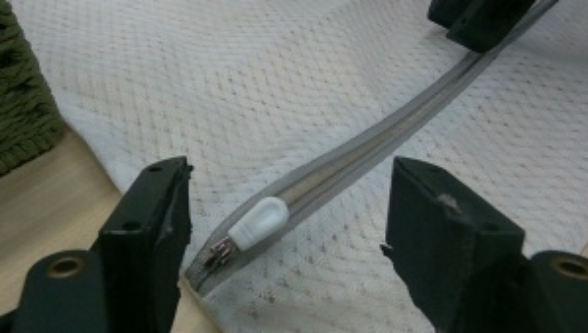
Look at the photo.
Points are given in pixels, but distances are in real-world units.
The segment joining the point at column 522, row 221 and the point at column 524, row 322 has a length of 4.6 inches.
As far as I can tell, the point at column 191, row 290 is 5.3 inches from the camera.
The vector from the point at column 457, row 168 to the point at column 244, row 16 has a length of 5.3 inches.
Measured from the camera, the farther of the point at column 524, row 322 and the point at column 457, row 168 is the point at column 457, row 168.
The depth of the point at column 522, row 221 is 6.8 inches.
